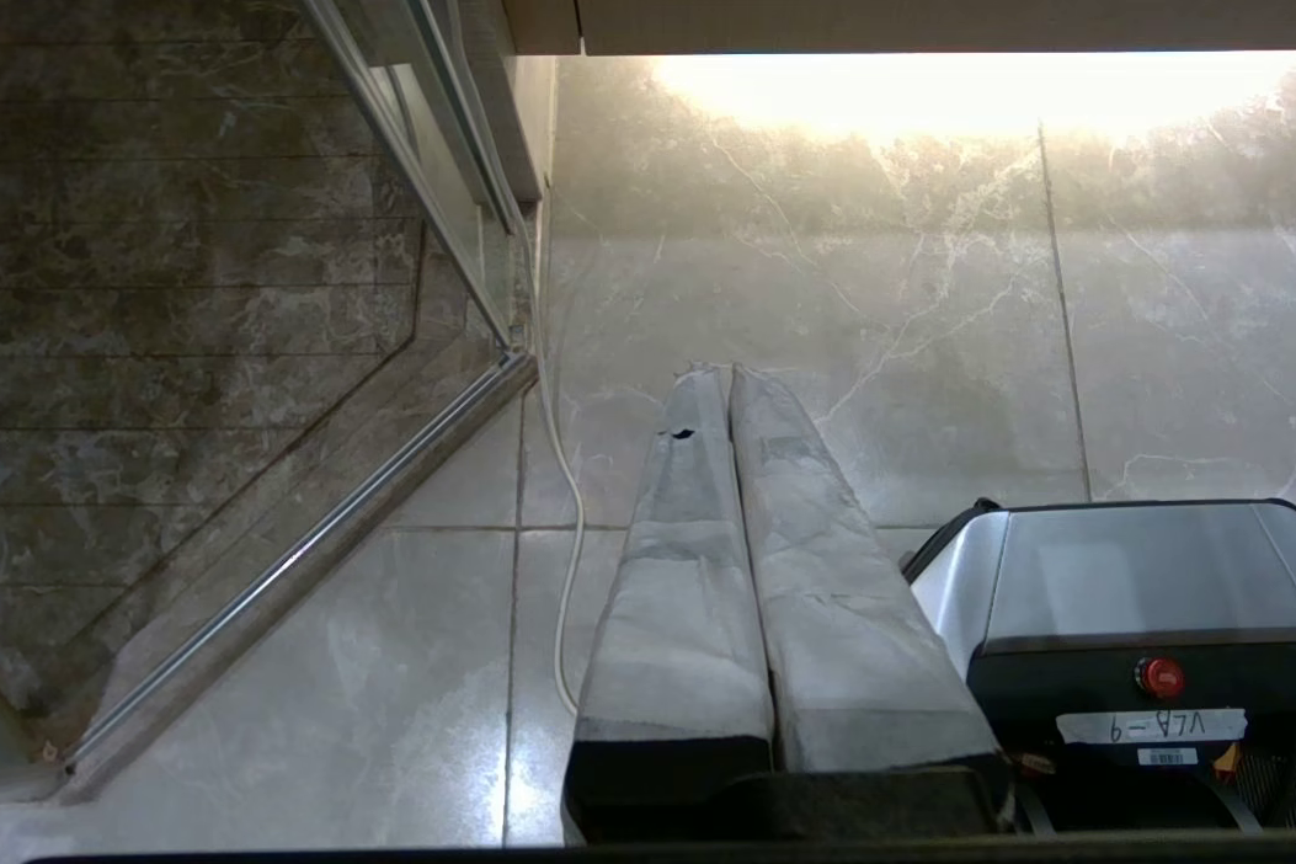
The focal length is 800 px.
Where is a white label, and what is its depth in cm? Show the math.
Pixel: (1131, 726)
Opposite edges: (1059, 729), (1246, 723)
Size in pixels = √((1246 − 1059)² + (729 − 723)²) = 187 px
Physical size ≈ 12.8 cm
Depth = focal length × physical size / size in pixels = 800 × 12.8 / 187 = 54.8 cm
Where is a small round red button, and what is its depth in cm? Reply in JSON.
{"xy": [1160, 677], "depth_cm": 54.1}
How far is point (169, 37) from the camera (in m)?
0.931
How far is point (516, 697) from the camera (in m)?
0.774
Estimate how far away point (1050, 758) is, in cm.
55.0
